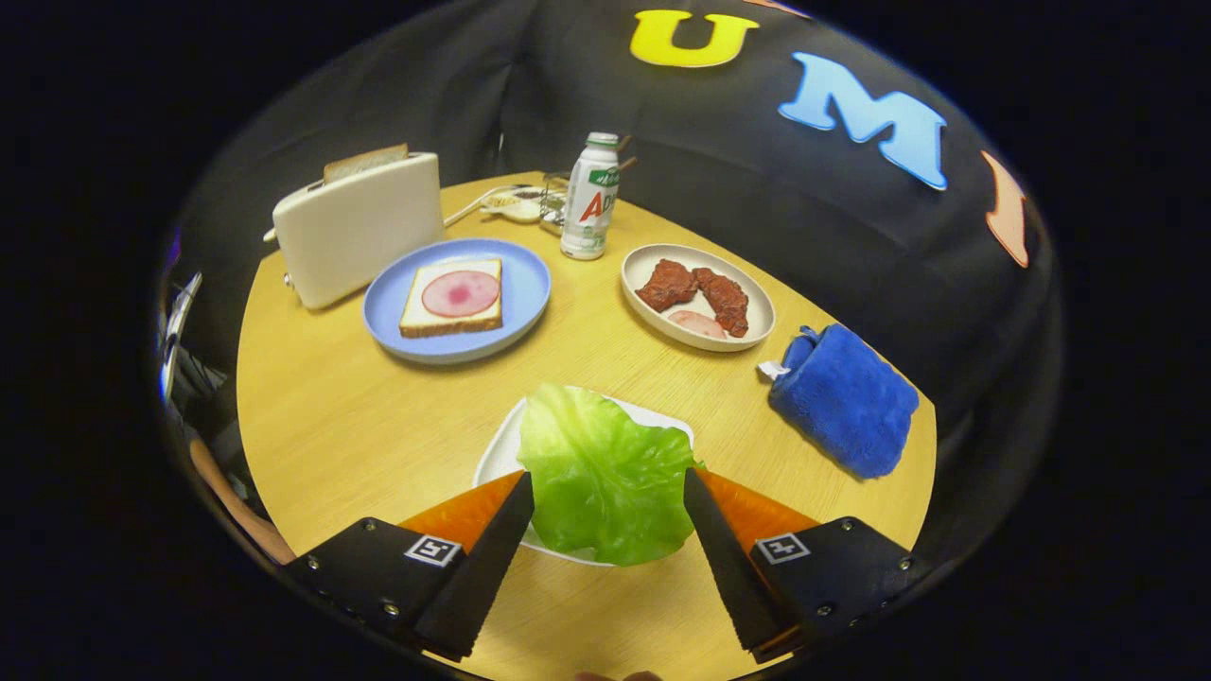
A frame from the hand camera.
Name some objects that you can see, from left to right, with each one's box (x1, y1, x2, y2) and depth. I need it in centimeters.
blue plate: [363, 238, 552, 364], 33.7 cm
bread slice: [399, 258, 503, 338], 25.0 cm
pink ham slice: [421, 271, 500, 318], 28.4 cm
white plate: [472, 395, 693, 567], 19.4 cm
white bottle: [560, 132, 619, 260], 30.6 cm
white plate: [622, 244, 776, 352], 39.1 cm
pink ham slice: [668, 310, 727, 339], 33.6 cm
blue cloth: [769, 324, 919, 479], 24.0 cm

